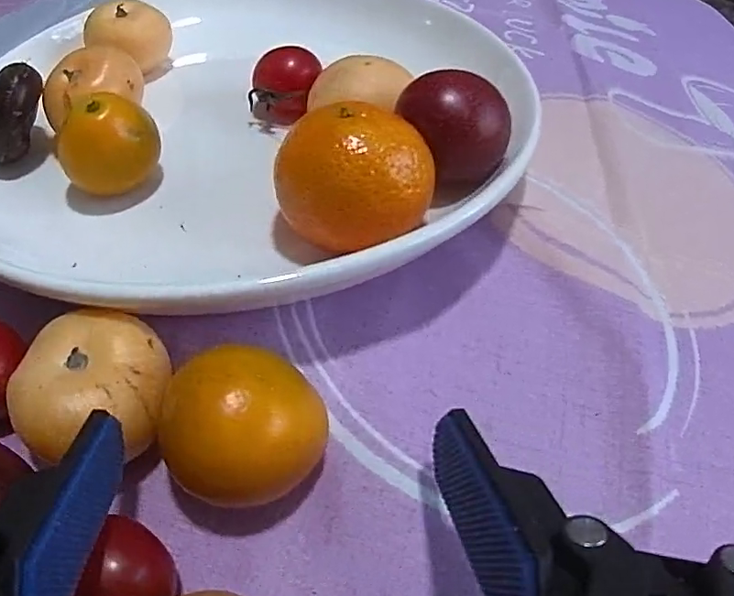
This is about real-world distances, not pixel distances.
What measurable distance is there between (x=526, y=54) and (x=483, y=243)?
0.187 metres

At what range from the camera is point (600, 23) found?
0.380 meters

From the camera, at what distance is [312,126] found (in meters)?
0.160

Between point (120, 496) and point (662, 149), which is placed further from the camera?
point (662, 149)

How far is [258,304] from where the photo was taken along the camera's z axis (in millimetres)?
143

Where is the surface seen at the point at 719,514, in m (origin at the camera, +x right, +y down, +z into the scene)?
(0.107, 0.063, 0.134)

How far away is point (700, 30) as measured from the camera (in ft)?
1.371

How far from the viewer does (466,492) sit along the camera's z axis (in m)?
0.096

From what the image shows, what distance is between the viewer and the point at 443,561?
0.415 feet

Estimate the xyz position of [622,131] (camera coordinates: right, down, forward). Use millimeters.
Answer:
(137, -84, 265)

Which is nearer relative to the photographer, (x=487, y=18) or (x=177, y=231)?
(x=177, y=231)

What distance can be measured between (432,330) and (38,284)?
0.378 ft

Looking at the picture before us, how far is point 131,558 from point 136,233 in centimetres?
11.7

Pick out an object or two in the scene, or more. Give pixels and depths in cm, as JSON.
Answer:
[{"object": "pale round fruit", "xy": [89, 386], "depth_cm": 11.9}, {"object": "orange-yellow fruit", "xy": [242, 437], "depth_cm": 11.1}]

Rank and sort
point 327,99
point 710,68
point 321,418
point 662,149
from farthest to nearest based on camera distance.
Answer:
point 710,68
point 662,149
point 327,99
point 321,418

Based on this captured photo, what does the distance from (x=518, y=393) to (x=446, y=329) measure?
0.030 m

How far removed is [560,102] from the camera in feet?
0.917

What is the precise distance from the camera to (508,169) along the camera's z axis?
0.167m
